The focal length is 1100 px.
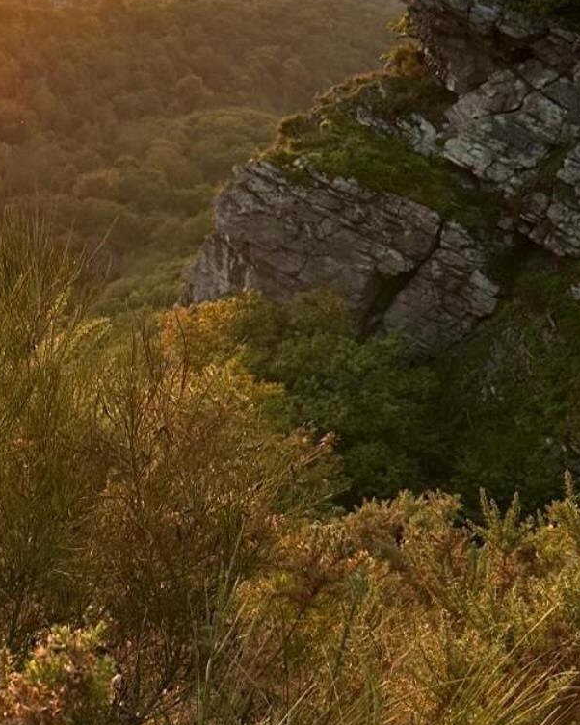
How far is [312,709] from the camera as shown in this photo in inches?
110

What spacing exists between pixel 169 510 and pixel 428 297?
27.1 metres

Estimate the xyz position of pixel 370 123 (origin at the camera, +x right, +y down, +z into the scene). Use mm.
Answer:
(2251, -6914, 32378)

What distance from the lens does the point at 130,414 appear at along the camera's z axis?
138 inches

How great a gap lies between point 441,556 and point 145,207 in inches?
2732

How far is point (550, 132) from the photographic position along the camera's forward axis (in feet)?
97.4

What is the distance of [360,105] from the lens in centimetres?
3308

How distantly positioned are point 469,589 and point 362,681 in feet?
9.11

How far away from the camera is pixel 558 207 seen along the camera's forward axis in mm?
29178

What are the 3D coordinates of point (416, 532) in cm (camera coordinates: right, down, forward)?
(102, 140, 935)

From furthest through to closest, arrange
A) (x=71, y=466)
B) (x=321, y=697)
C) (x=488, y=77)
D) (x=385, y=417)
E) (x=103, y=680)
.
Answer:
1. (x=488, y=77)
2. (x=385, y=417)
3. (x=71, y=466)
4. (x=321, y=697)
5. (x=103, y=680)

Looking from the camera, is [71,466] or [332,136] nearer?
[71,466]

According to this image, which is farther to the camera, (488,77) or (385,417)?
(488,77)

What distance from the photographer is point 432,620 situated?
558 centimetres

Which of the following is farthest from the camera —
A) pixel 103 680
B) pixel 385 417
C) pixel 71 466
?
pixel 385 417

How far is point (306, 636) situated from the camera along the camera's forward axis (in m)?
3.56

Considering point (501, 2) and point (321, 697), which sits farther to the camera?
point (501, 2)

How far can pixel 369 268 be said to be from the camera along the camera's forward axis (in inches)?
1193

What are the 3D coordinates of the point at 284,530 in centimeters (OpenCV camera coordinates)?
(-3, 57, 381)

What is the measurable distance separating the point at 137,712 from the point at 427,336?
91.0 feet

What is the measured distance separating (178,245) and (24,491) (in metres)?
62.9

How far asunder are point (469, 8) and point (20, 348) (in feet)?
93.6

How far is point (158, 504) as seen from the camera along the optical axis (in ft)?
11.3
